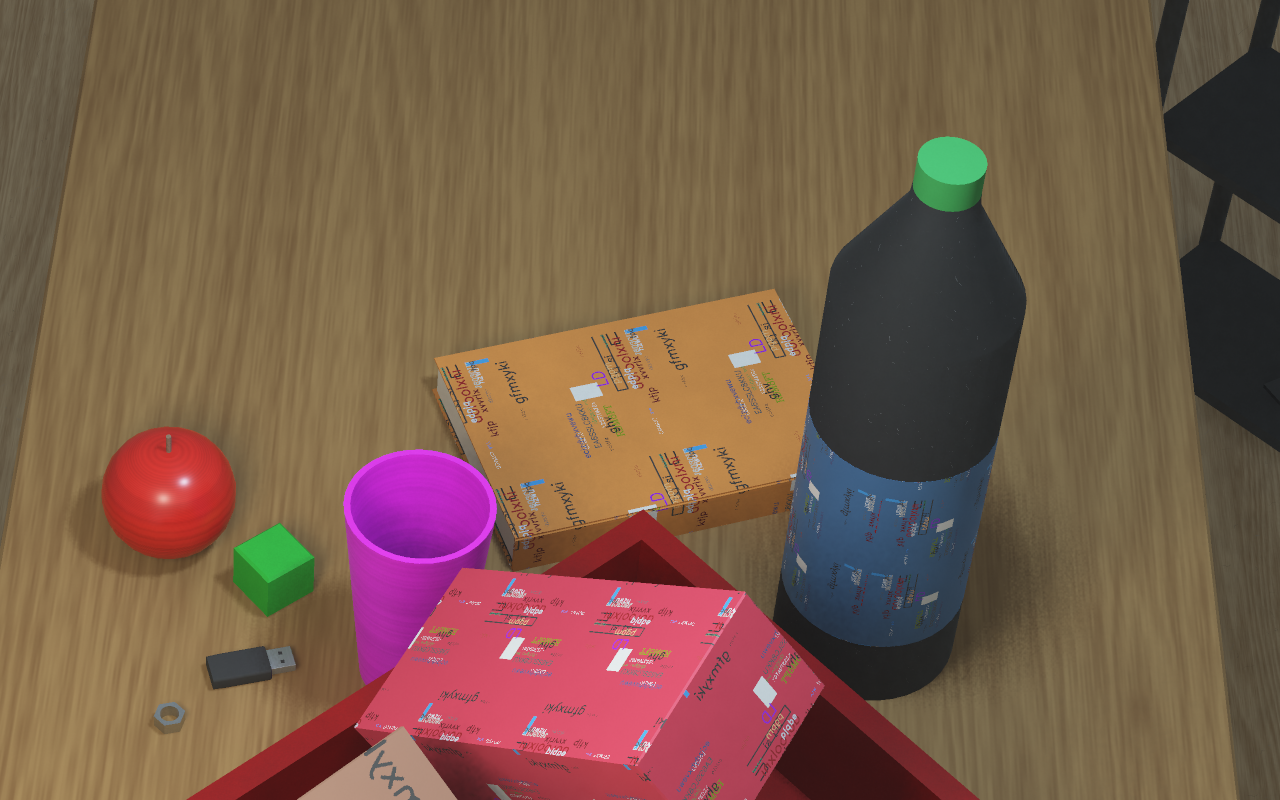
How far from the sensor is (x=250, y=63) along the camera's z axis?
2.145 metres

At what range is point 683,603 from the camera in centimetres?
163.1

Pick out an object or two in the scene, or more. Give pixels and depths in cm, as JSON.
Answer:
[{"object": "box", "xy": [595, 690], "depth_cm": 162.4}, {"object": "nut", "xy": [172, 711], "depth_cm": 182.8}]

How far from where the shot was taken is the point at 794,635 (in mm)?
1866

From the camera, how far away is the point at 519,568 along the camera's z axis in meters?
1.908

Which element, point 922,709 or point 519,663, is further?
point 922,709

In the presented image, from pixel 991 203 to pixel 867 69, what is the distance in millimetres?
120

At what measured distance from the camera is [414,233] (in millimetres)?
2064

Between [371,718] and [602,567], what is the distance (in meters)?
0.161

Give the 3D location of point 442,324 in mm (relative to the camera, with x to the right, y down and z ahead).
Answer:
(-102, -39, 2020)

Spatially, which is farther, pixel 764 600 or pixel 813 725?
pixel 764 600

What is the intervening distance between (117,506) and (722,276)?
371mm

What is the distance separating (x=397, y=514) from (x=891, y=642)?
9.40 inches

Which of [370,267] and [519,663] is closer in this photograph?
[519,663]

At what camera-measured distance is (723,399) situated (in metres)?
1.967

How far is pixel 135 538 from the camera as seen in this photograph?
1.866m

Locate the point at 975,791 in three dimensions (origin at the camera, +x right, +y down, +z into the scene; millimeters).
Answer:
(157, 183, 1838)

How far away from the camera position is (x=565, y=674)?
5.396ft
